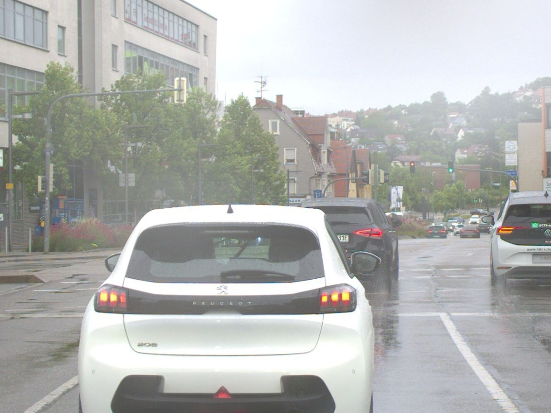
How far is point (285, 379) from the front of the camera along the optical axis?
25.9 feet

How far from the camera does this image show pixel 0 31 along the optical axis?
75659mm

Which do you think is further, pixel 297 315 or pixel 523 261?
pixel 523 261

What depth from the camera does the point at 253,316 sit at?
7801 millimetres

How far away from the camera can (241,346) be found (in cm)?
797

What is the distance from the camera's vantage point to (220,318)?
7989 millimetres

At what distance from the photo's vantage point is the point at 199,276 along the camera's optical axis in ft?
26.4

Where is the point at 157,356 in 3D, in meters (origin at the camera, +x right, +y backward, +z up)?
(-0.63, -8.04, -0.79)

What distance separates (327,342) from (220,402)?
2.14 feet

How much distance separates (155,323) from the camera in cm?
796

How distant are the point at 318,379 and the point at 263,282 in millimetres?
586

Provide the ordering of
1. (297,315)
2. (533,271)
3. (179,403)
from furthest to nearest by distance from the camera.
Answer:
(533,271), (297,315), (179,403)

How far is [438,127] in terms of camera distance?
26.3 feet

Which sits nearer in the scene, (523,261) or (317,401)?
(317,401)

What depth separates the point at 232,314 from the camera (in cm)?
797

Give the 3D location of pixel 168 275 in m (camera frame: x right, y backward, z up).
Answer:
(-0.58, -8.09, -0.37)

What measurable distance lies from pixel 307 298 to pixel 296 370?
0.40 metres

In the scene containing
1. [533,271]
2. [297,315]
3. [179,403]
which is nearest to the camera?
[179,403]

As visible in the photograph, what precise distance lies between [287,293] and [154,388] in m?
0.86

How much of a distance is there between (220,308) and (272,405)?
22.7 inches

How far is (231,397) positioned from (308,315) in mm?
604

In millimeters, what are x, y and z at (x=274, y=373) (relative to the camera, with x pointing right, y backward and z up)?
(-7, -7912, -871)
